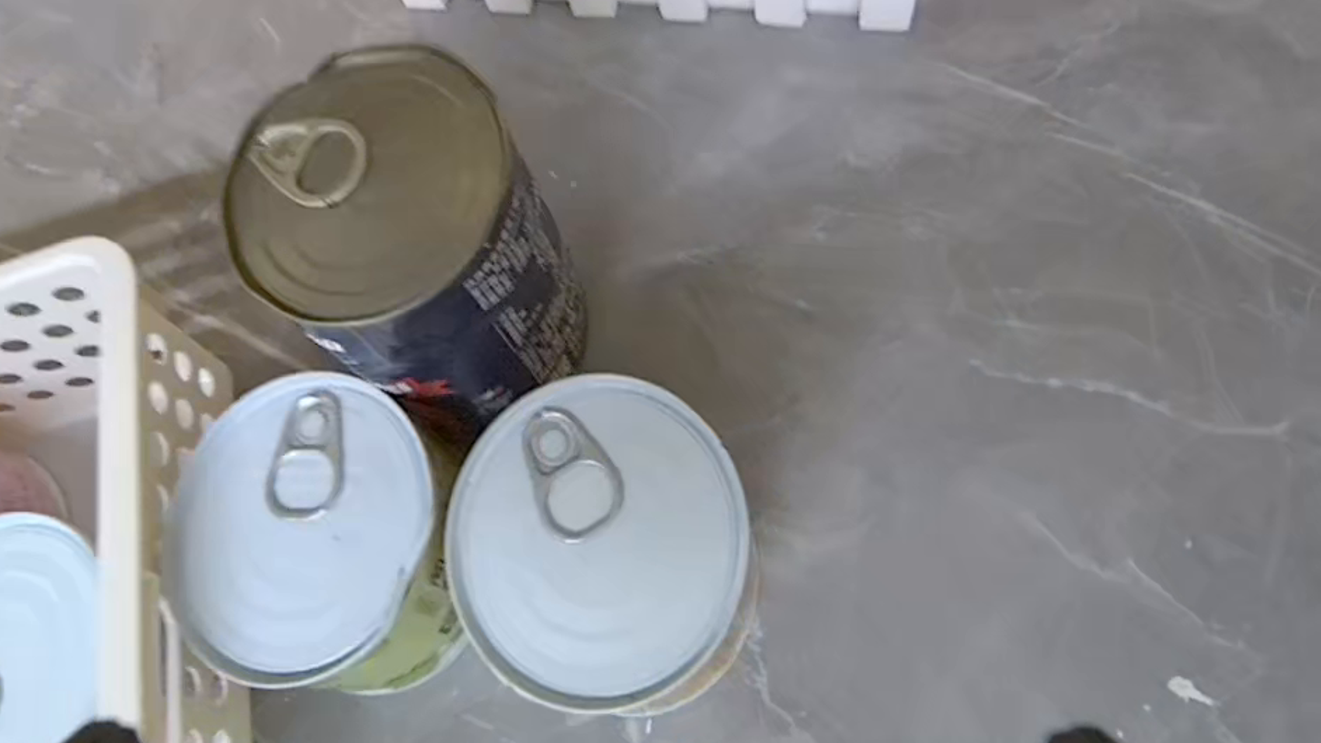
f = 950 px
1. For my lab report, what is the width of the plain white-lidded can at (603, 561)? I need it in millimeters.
74 millimeters wide.
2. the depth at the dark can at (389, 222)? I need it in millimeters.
It's 224 millimeters away.
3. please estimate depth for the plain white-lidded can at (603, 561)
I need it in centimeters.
Roughly 22.9 centimeters from the viewpoint.
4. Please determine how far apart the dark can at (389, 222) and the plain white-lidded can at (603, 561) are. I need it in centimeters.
Roughly 9.2 centimeters.
